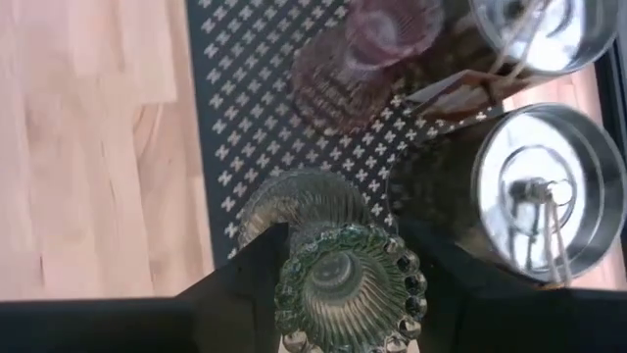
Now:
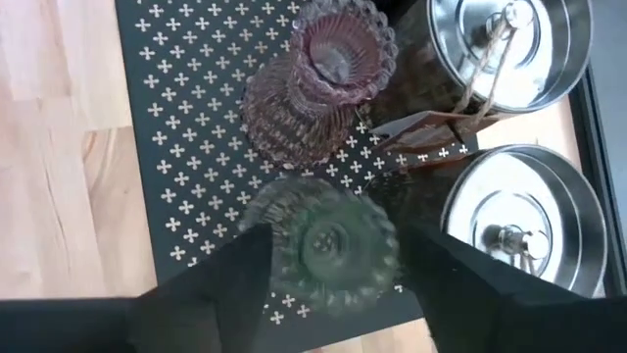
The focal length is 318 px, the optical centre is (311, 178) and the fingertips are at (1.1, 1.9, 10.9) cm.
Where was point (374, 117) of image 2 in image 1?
[409, 89]
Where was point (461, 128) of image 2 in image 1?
[495, 90]
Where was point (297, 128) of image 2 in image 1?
[341, 94]
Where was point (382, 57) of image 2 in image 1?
[428, 21]
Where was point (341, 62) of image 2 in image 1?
[390, 27]
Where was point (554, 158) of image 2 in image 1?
[573, 114]
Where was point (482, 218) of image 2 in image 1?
[508, 173]
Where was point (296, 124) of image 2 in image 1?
[338, 92]
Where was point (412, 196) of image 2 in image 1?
[442, 162]
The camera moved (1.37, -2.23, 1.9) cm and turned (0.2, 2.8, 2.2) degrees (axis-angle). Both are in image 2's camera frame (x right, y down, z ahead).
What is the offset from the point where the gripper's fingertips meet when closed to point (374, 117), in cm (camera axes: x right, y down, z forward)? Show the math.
In image 1: (409, 89)
Lens distortion: small
With the camera's turn undone = (409, 89) rotated by (-0.2, -2.8, -2.2) degrees = (389, 88)
Parallax in y = 88 − 117 = -29 px
Pixels from centre = 88 − 178 = -90 px
Depth = (focal length × move down − pixels from centre × move ahead) ÷ parallax = (318 × (-2.23) − (-90) × 1.9) ÷ (-29) = (-709.14 − (-171)) ÷ (-29) = -538.14 ÷ (-29) = 18.6 cm
Right of the camera = (x − centre x) × depth ÷ focal length = (374 − 311) × 18.6 ÷ 318 = 3.7 cm
Down from the camera = (y − centre y) × depth ÷ focal length = (117 − 178) × 18.6 ÷ 318 = -3.6 cm
Offset = (right, down, depth) − fingertips = (3.7, -3.6, 18.6) − (1.1, 1.9, 10.9) = (2.6, -5.5, 7.7) cm
Between the fingers? no
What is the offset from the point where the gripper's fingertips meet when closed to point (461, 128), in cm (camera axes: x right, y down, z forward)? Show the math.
In image 1: (495, 90)
Lens distortion: small
With the camera's turn undone = (495, 90) rotated by (-0.2, -2.8, -2.2) degrees = (471, 87)
Parallax in y = 87 − 128 = -41 px
Pixels from centre = 87 − 178 = -91 px
Depth = (focal length × move down − pixels from centre × move ahead) ÷ parallax = (318 × (-2.23) − (-91) × 1.9) ÷ (-41) = (-709.14 − (-172.9)) ÷ (-41) = -536.24 ÷ (-41) = 13.1 cm
Right of the camera = (x − centre x) × depth ÷ focal length = (461 − 311) × 13.1 ÷ 318 = 6.2 cm
Down from the camera = (y − centre y) × depth ÷ focal length = (128 − 178) × 13.1 ÷ 318 = -2.1 cm
Offset = (right, down, depth) − fingertips = (6.2, -2.1, 13.1) − (1.1, 1.9, 10.9) = (5.1, -4.0, 2.2) cm
Between the fingers? no
